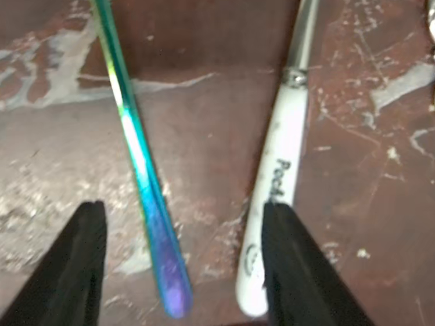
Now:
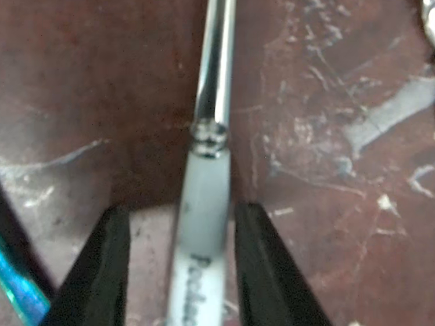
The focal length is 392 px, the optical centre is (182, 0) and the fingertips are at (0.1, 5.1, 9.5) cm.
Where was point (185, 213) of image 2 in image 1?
[274, 130]
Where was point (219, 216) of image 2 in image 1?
[298, 135]
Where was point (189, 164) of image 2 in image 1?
[281, 94]
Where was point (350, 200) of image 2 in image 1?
[369, 147]
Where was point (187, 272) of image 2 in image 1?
[273, 172]
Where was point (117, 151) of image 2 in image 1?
[223, 83]
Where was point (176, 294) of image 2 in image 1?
[261, 191]
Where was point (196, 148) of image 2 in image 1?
[289, 82]
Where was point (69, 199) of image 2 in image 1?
[185, 114]
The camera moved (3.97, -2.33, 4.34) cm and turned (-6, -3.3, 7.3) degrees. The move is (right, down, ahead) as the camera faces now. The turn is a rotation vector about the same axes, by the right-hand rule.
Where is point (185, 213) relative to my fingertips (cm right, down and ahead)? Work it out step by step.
In image 1: (274, 130)
Lens distortion: small
Without the rotation = (274, 130) rotated by (6, 3.3, -7.3) degrees = (308, 74)
Disparity in y = 74 - 213 = -139 px
Pixels from centre = 74 - 0 = 74 px
Depth = (focal length * move down - pixels from centre * move ahead) / disparity = (392 * (-2.33) - 74 * 4.34) / (-139) = (-913.36 - 321.16) / (-139) = -1234.52 / (-139) = 8.9 cm
Right of the camera ~ 0.1 cm
Down from the camera ~ 4.5 cm
From the fingertips = (right, down, depth) - fingertips = (0.1, 4.5, 8.9) - (0.1, 5.1, 9.5) = (0.0, -0.6, -0.6) cm
If I closed now, would that point be between the fingertips? yes
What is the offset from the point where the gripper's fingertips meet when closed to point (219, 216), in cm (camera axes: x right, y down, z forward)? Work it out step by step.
In image 1: (298, 135)
Lens distortion: small
Without the rotation = (298, 135) rotated by (6, 3.3, -7.3) degrees = (333, 76)
Disparity in y = 76 - 216 = -140 px
Pixels from centre = 76 - 0 = 76 px
Depth = (focal length * move down - pixels from centre * move ahead) / disparity = (392 * (-2.33) - 76 * 4.34) / (-140) = (-913.36 - 329.84) / (-140) = -1243.2 / (-140) = 8.9 cm
Right of the camera ~ 0.8 cm
Down from the camera ~ 4.6 cm
From the fingertips = (right, down, depth) - fingertips = (0.8, 4.6, 8.9) - (0.1, 5.1, 9.5) = (0.7, -0.5, -0.6) cm
If I closed now, would that point be between the fingertips? yes
